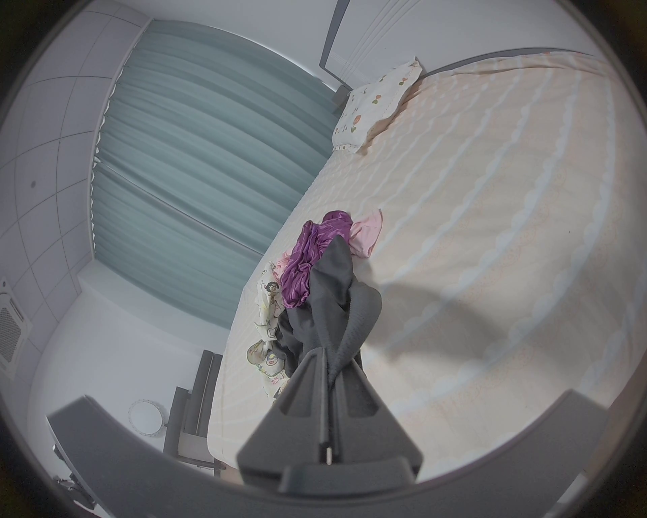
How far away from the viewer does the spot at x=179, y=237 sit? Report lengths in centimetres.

About 160.0 cm.

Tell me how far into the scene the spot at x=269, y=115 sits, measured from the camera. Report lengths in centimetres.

About 115.7 cm.

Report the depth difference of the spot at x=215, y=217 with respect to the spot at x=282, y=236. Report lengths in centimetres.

About 43.2 cm.

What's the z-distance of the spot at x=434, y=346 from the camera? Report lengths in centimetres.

About 15.1 cm.

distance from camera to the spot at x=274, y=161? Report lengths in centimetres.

About 138.3 cm.

